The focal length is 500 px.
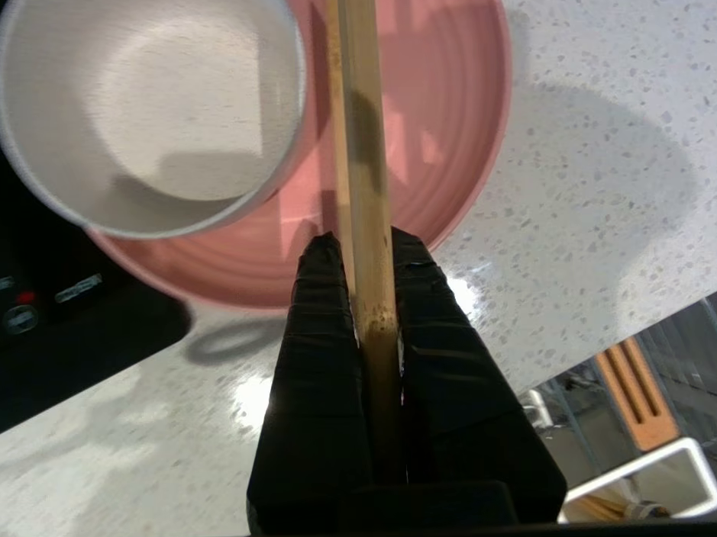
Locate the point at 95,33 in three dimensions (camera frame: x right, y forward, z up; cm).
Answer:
(-12.1, 22.0, 10.9)

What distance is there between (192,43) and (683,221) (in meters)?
0.253

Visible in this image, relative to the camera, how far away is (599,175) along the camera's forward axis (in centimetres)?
25.1

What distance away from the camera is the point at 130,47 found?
22.8cm

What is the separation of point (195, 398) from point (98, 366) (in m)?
0.050

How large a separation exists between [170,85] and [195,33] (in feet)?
0.087

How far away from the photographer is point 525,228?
25.0cm

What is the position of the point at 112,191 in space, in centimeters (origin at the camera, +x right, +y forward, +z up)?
(-11.1, 21.5, 3.5)

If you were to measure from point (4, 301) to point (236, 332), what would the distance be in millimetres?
116

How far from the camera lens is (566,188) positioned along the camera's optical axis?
250 millimetres

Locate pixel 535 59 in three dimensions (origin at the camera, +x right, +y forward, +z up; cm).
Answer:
(8.6, 25.0, 10.3)

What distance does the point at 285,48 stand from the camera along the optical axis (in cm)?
22.0

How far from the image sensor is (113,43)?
0.225 metres

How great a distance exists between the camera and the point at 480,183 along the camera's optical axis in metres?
0.212

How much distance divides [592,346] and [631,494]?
15.07 inches

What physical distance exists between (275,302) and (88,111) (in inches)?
4.90

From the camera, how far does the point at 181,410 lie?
0.804ft

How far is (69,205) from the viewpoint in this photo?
182 mm
